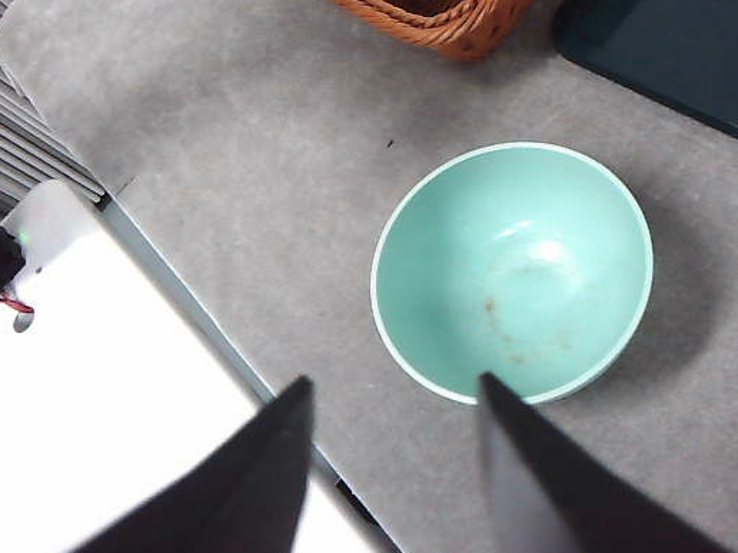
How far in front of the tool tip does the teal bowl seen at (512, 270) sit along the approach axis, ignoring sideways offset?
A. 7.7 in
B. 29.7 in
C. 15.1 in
A
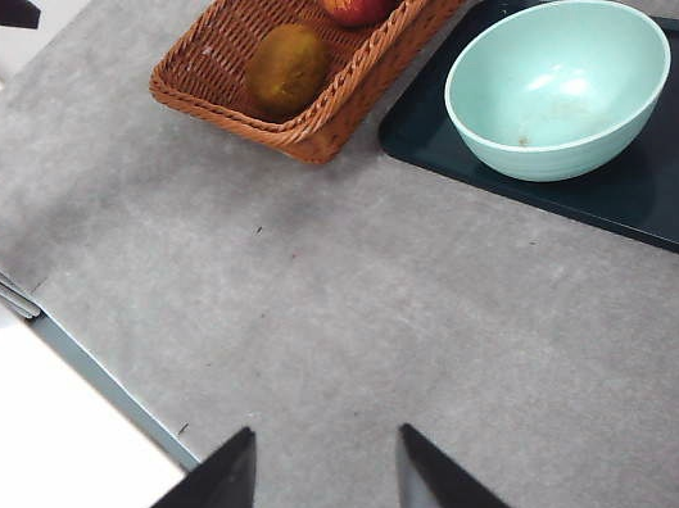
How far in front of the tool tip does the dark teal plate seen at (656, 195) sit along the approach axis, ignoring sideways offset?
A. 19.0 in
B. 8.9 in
B
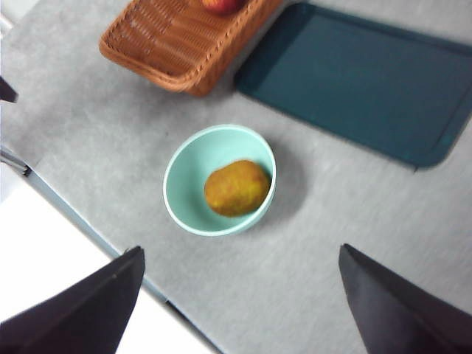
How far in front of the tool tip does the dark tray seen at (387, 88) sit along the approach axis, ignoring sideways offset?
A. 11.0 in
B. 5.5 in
A
